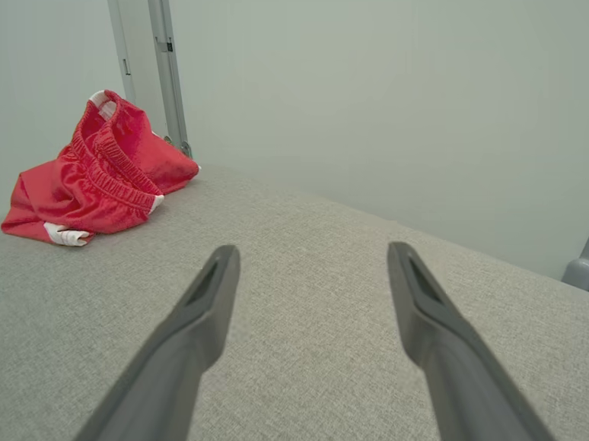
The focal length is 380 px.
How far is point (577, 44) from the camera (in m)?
0.45
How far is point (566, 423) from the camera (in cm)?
20.7
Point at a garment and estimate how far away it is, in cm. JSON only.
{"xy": [91, 193], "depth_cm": 37.1}
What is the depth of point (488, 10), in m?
0.48
